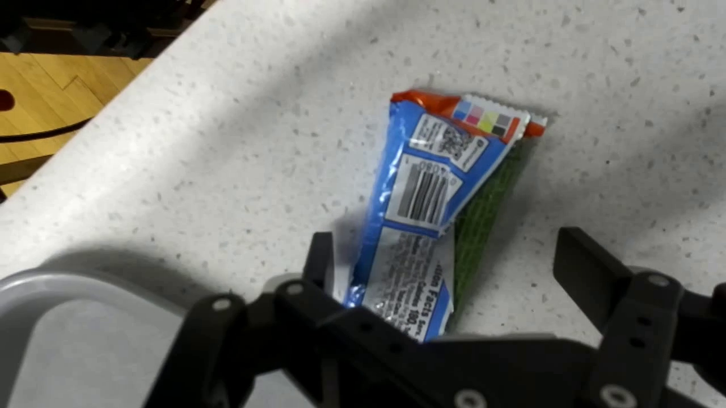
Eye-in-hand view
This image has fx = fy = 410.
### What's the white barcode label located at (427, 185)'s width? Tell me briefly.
1.9 cm

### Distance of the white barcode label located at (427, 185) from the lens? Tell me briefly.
Roughly 13.7 cm from the viewpoint.

